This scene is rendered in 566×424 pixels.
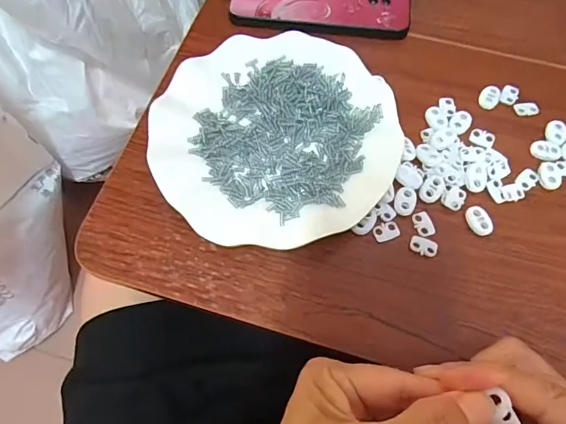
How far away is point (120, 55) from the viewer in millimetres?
625

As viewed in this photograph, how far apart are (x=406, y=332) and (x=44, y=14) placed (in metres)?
0.565

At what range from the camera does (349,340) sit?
0.280 m

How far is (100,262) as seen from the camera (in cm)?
30.1

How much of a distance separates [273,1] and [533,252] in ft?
0.997

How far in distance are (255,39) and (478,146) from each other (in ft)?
0.661

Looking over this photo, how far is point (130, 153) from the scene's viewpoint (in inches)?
13.20

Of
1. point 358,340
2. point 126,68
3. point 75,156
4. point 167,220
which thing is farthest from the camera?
point 75,156

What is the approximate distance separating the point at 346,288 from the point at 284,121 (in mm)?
140

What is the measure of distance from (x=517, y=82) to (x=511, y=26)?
0.065 metres

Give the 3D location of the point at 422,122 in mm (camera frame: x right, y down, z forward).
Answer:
(115, -73, 348)

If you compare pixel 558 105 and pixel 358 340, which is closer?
pixel 358 340

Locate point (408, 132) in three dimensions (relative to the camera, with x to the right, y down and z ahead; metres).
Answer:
(0.103, -0.065, 0.347)

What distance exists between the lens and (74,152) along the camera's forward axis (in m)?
0.746

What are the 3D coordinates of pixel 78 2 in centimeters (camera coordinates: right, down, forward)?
(-26.3, -26.9, 54.6)

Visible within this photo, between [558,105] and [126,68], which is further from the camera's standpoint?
[126,68]

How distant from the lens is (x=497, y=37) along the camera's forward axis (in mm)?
385

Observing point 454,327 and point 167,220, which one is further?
point 167,220

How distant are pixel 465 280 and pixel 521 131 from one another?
139 millimetres

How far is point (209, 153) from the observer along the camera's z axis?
327 mm

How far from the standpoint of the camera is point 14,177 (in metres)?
0.687

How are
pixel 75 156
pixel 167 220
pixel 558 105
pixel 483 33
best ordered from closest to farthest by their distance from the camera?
1. pixel 167 220
2. pixel 558 105
3. pixel 483 33
4. pixel 75 156

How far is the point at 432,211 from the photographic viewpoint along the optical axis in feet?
1.028
